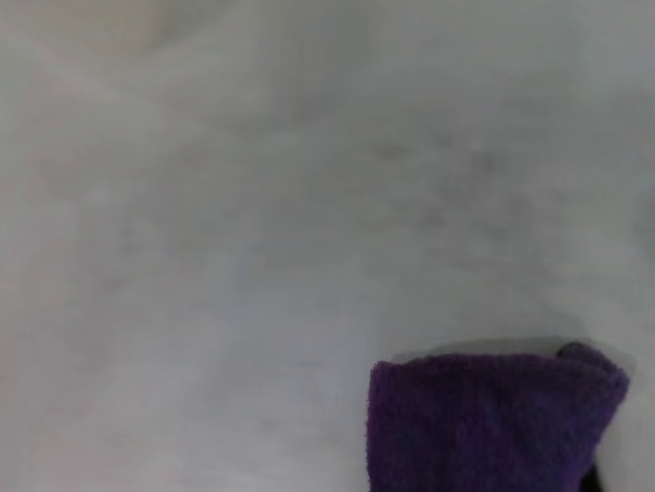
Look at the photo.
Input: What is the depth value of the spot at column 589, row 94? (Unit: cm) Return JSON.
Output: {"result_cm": 21.1}
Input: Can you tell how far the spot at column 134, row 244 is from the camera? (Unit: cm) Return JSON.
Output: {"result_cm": 22.2}
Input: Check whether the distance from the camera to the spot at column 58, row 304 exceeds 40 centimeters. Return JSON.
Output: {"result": false}
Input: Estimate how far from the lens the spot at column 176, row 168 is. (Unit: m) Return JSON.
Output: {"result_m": 0.219}
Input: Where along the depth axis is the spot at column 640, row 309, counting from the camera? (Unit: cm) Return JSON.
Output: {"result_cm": 21.5}
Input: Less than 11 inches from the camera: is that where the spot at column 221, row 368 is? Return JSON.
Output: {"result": true}
